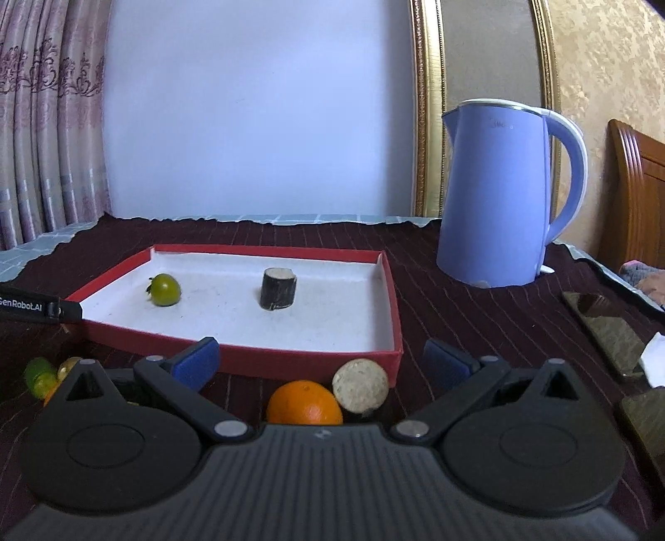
- the depth at pixel column 375, row 266? Roughly is fine.
- Depth: 36 centimeters.
- depth of pixel column 161, row 136 relative to pixel column 552, row 239, how much more
Roughly is fine.
- Depth difference is 63 centimeters.
- 20 centimeters — is pixel column 182, row 376 closer than that to the camera?
- yes
- Quick one: depth of pixel column 569, row 172? Roughly is fine.
- Estimated at 63 centimeters.
- What distance is pixel column 209, row 166 from the camera at? Roughly is fine.
- It's 95 centimeters away.
- In this image, is pixel column 357, row 285 over 49 centimeters away from the camera?
- no
